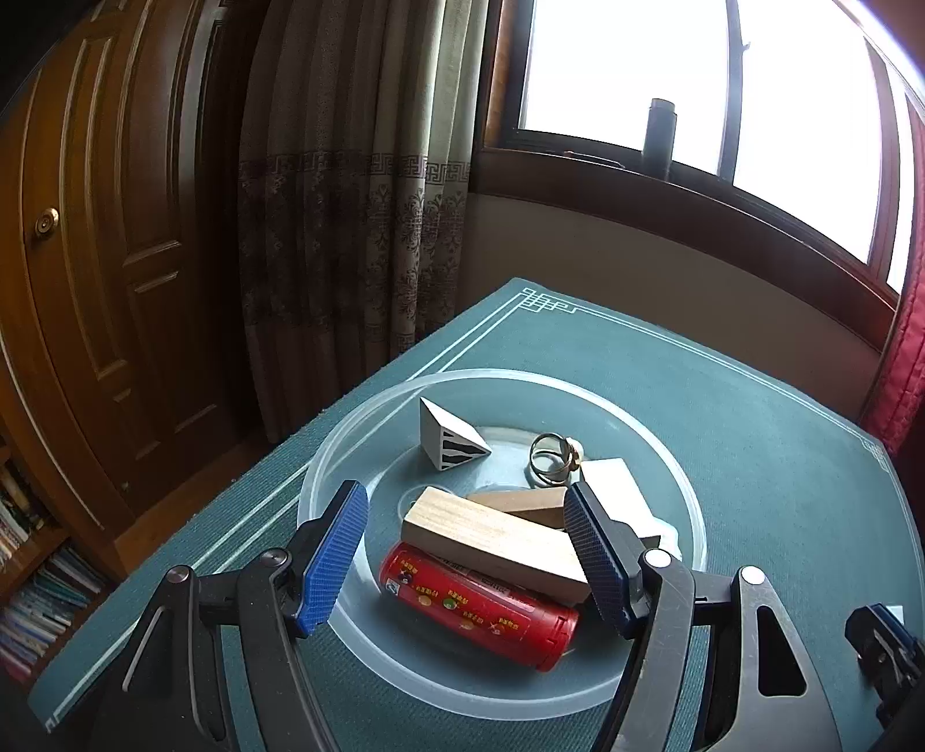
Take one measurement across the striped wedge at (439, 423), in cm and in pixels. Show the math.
True size ≈ 5.1 cm
Opposite edges: (422, 397), (465, 462)
Apparent size = √((465 − 422)² + (462 − 397)²) = 78 px
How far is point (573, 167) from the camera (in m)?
0.593
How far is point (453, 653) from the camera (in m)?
0.131
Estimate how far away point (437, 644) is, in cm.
13.4
